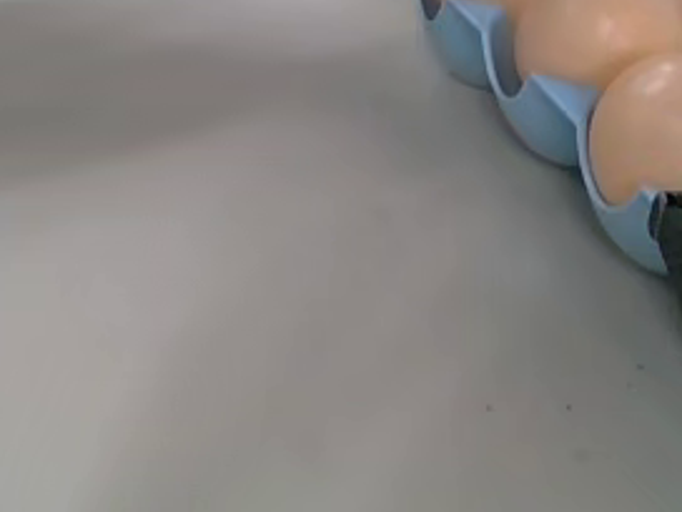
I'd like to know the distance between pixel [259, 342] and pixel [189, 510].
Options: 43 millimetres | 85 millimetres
43 millimetres
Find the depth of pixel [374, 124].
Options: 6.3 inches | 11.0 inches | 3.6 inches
11.0 inches
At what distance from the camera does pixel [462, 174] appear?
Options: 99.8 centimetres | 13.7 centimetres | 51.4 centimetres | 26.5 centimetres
26.5 centimetres
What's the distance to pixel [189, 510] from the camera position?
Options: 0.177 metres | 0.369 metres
0.177 metres
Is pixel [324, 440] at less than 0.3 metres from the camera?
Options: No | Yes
Yes
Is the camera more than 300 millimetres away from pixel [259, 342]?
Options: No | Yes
No
